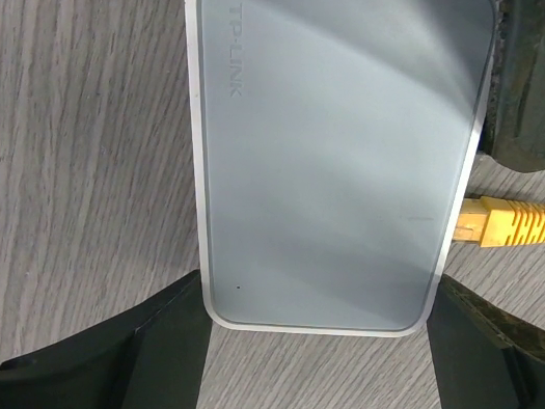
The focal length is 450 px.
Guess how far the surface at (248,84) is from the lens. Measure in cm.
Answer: 10.4 centimetres
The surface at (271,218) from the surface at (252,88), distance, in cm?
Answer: 3.4 centimetres
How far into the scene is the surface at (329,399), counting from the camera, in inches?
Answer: 7.4 inches
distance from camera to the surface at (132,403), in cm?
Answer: 8.8 centimetres
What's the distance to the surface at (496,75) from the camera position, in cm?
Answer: 9.9 centimetres
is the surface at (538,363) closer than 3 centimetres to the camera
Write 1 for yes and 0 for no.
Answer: 0
